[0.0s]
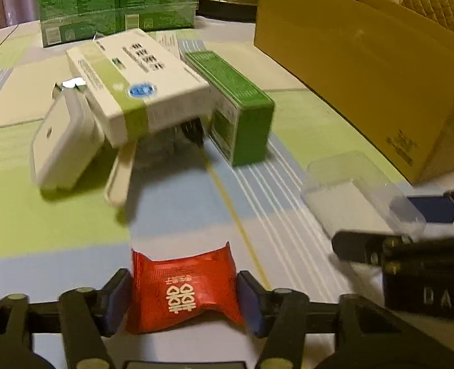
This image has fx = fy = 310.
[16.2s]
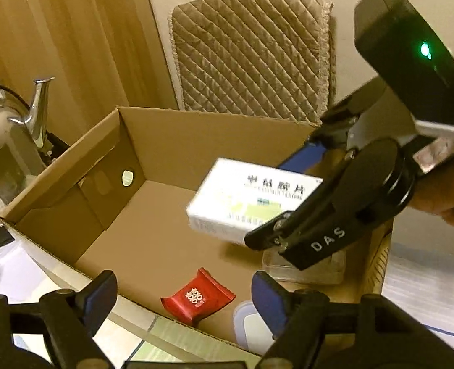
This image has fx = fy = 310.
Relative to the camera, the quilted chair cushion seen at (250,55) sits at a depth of 0.712 metres.
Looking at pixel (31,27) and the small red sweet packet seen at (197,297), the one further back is pixel (31,27).
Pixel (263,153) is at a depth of 0.341 metres.
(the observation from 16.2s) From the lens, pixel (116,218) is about 0.421 metres away.
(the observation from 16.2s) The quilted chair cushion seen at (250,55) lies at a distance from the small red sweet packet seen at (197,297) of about 0.602 metres.
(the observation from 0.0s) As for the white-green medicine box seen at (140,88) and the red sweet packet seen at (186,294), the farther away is the white-green medicine box.
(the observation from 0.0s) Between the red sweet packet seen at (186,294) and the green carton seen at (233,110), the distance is 0.136 metres.
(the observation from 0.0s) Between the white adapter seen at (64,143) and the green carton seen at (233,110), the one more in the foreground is the white adapter.
